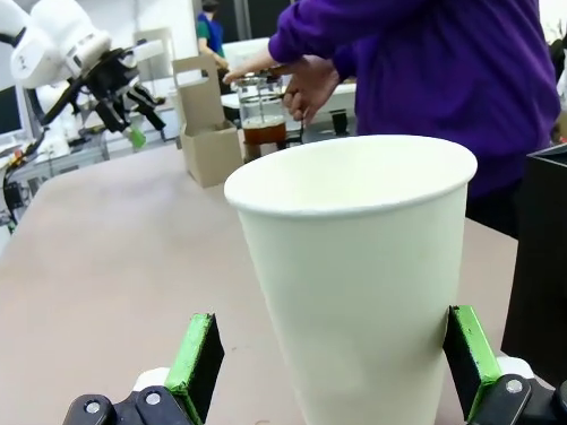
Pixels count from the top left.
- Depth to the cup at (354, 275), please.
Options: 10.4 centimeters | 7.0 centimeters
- 10.4 centimeters
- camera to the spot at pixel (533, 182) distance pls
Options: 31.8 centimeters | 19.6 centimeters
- 19.6 centimeters
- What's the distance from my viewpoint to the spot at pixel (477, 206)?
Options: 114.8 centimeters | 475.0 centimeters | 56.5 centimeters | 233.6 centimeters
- 56.5 centimeters
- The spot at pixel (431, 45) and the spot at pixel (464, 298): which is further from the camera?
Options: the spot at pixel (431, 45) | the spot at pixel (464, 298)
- the spot at pixel (431, 45)
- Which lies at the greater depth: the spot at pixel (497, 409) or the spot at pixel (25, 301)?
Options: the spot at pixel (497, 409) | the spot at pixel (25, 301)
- the spot at pixel (25, 301)
